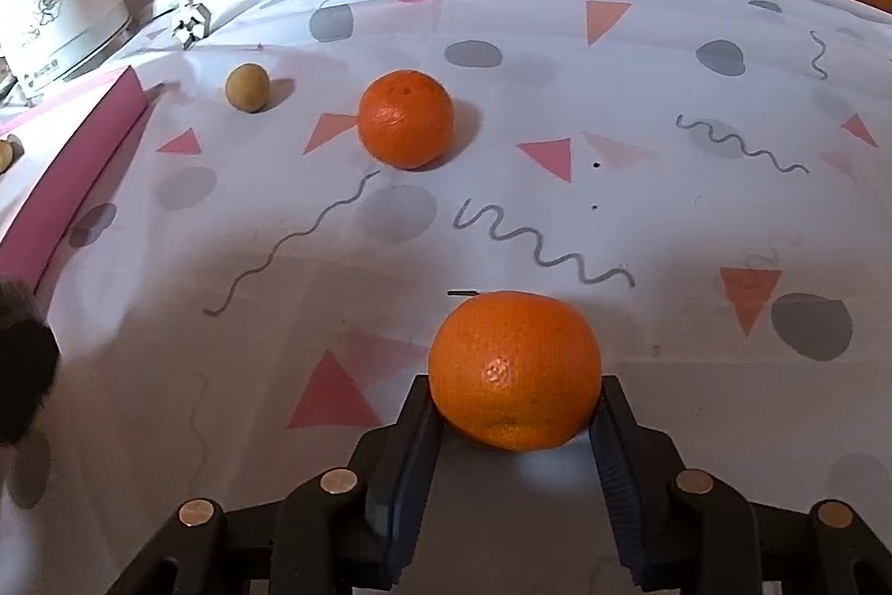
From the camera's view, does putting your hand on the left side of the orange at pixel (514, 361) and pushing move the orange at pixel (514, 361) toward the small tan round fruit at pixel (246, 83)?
no

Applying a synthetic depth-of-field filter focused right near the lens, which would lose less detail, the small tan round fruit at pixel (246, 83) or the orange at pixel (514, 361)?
the orange

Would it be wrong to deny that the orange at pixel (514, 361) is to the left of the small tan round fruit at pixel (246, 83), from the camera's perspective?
no

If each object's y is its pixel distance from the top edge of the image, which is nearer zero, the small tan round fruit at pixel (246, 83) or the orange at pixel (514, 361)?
the small tan round fruit

